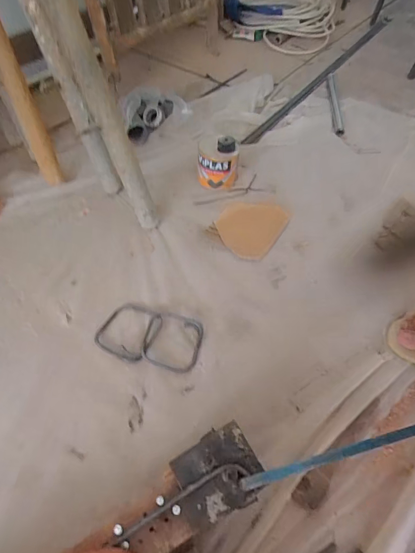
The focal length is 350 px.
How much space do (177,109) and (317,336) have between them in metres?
0.71

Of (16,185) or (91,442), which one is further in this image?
(16,185)

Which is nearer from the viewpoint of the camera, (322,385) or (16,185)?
(322,385)

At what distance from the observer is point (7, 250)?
0.69m

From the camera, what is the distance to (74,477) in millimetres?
477

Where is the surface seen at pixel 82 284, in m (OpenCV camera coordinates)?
(-0.237, 0.016, 0.660)

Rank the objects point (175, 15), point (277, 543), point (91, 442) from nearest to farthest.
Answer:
point (277, 543)
point (91, 442)
point (175, 15)

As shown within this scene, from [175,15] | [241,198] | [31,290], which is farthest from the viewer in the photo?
[175,15]

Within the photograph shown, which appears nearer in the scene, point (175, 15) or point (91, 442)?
point (91, 442)

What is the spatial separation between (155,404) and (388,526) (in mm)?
352

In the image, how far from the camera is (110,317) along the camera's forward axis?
62.5 centimetres

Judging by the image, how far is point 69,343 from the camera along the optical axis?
588 millimetres

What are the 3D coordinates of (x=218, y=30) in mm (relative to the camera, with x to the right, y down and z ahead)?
(41, -926, 1307)

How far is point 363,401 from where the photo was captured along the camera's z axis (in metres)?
0.55

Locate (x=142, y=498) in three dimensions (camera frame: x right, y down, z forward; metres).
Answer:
(-0.086, 0.292, 0.457)

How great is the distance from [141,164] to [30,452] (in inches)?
24.96

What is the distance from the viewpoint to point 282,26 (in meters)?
1.33

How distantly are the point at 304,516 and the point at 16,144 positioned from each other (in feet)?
3.22

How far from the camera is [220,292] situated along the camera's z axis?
66.0 cm

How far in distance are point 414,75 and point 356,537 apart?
57.99 inches

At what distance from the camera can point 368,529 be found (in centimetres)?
45.2

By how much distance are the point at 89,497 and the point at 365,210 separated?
2.626ft

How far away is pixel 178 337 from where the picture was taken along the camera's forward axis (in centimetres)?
60.6
